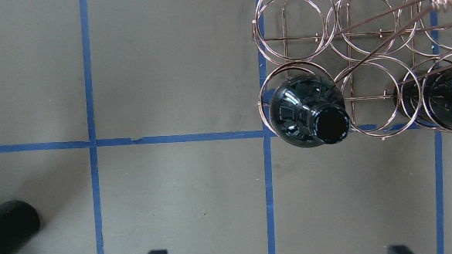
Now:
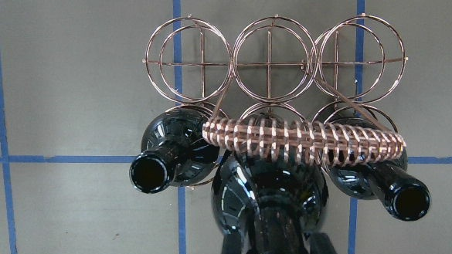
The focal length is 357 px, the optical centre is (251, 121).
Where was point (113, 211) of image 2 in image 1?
[201, 190]
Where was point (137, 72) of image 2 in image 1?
[222, 51]
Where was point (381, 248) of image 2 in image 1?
out of view
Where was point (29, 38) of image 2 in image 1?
[118, 23]
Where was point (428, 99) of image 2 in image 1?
out of view
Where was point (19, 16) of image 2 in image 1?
[108, 3]
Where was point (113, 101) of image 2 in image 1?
[200, 80]
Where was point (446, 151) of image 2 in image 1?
out of view
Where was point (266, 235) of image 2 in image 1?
moved
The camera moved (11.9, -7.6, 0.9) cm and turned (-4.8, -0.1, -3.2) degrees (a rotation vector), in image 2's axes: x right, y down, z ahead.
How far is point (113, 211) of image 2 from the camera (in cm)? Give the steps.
Same point in image 1: (201, 190)
Lens distortion: small
Corrected for the turn = (201, 190) rotated by (4.8, 0.1, 3.2) degrees = (199, 157)
Disparity in x = 199 - 113 = 86 px
Pixels from centre = 199 - 251 = -52 px
Depth = (focal length * move right - pixels from centre * move ahead) / disparity = (357 * 11.9 - (-52) * 0.9) / 86 = (4248.3 - (-46.8)) / 86 = 4295.1 / 86 = 49.9 cm
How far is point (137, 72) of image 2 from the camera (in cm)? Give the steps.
Same point in image 1: (222, 51)
Lens distortion: small
Corrected for the turn = (222, 51) rotated by (4.8, 0.1, 3.2) degrees = (227, 18)
Disparity in x = 227 - 137 = 90 px
Pixels from centre = 227 - 251 = -24 px
Depth = (focal length * move right - pixels from centre * move ahead) / disparity = (357 * 11.9 - (-24) * 0.9) / 90 = (4248.3 - (-21.6)) / 90 = 4269.9 / 90 = 47.4 cm
